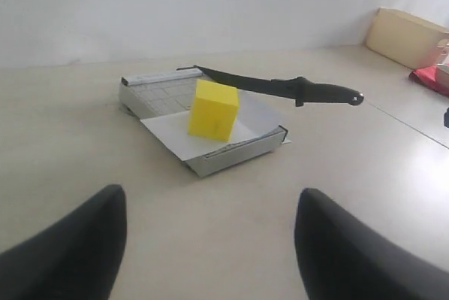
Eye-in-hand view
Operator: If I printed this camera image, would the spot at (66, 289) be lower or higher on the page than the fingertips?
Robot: lower
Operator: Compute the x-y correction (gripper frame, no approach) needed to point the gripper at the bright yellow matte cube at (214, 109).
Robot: 0.3 in to the right; 3.0 in down
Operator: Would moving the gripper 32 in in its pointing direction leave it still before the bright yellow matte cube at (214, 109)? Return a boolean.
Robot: false
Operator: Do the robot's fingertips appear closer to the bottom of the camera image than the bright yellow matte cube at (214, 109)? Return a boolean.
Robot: true
